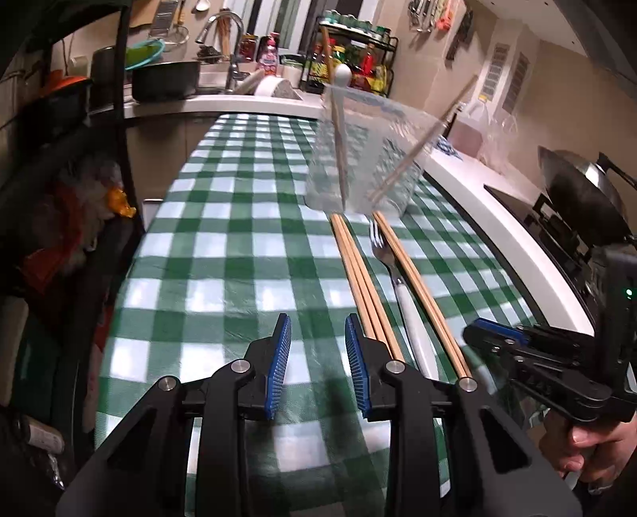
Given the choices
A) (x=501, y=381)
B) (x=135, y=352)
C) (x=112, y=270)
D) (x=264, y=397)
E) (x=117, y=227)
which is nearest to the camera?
(x=264, y=397)

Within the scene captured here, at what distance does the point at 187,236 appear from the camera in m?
0.220

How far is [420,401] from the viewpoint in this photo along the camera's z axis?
2.38 inches

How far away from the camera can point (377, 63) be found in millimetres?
877

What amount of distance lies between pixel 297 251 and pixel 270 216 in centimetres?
6.2

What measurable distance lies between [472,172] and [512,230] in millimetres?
282

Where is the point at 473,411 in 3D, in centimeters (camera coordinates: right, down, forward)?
(4.6, 4.6, 5.2)

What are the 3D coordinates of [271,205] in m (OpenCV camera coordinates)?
(-0.057, -0.065, 0.287)

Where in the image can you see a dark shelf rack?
(119, 119)

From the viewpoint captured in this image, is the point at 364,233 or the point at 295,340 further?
the point at 364,233

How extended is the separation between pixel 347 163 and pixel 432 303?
17.7 cm

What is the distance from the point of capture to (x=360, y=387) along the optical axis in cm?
7.6

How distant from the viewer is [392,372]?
0.075 metres

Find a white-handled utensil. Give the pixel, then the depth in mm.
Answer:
(339, 131), 236 mm

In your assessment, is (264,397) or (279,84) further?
(279,84)

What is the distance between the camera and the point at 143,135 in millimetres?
536

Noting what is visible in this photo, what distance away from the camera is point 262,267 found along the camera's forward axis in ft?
0.706

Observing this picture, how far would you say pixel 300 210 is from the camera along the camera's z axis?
0.291m

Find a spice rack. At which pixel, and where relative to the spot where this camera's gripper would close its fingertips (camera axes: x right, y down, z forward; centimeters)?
(350, 59), offset (14.9, -97.4, 73.8)

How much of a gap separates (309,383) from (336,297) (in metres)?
0.081
